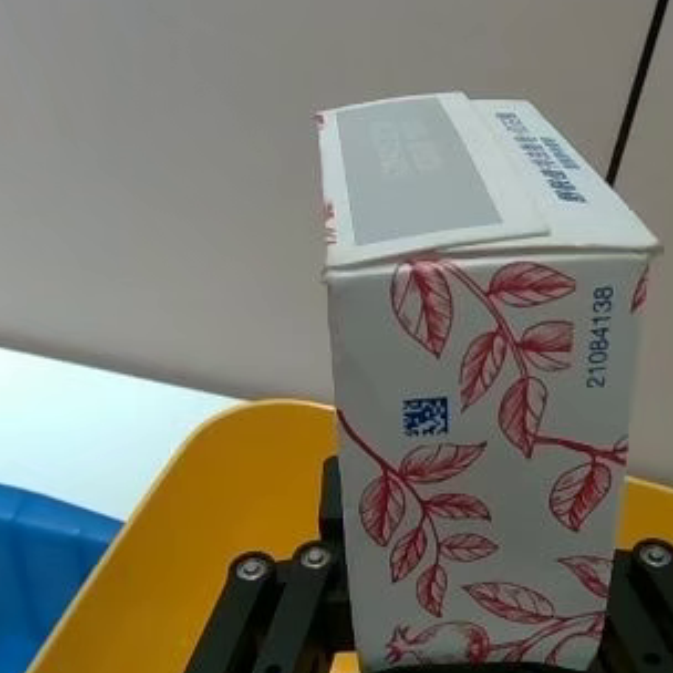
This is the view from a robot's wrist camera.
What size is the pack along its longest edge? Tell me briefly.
Tip to tip, the pack measures about 86 mm.
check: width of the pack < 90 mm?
Yes.
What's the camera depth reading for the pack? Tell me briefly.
The distance between the lens and the pack is 105 mm.
